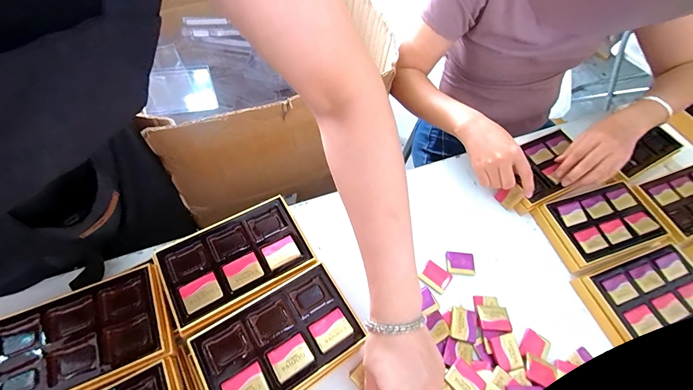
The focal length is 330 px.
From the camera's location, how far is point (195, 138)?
476 mm

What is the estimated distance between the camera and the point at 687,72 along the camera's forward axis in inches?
24.76

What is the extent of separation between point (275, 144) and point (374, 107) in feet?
1.00

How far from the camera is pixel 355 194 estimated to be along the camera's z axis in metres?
0.30

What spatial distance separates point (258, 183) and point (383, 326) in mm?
375

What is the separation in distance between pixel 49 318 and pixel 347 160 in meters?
0.36

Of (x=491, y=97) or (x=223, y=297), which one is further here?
(x=491, y=97)

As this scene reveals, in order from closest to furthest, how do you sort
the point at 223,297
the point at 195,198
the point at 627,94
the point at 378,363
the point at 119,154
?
the point at 378,363
the point at 223,297
the point at 119,154
the point at 195,198
the point at 627,94

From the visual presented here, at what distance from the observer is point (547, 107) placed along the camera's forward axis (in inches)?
29.30

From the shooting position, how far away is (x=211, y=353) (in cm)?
33.6

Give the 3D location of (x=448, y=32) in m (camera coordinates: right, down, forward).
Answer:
(0.173, -0.278, 0.559)

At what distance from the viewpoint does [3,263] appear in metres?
0.32

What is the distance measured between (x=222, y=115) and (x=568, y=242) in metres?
0.53

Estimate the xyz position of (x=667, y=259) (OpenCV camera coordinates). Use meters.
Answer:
(0.464, 0.093, 0.473)

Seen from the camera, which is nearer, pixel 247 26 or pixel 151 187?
pixel 247 26

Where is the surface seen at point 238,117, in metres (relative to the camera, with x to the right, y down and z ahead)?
(-0.157, -0.112, 0.470)

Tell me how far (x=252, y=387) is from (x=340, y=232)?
0.23 meters

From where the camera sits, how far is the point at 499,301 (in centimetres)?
44.7

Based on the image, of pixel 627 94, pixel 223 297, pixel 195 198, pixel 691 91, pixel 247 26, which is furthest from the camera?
pixel 627 94

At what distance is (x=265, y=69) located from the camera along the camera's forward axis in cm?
96.0

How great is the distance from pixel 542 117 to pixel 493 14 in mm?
358

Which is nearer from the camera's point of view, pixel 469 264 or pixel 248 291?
pixel 248 291

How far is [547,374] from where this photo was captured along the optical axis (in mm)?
393
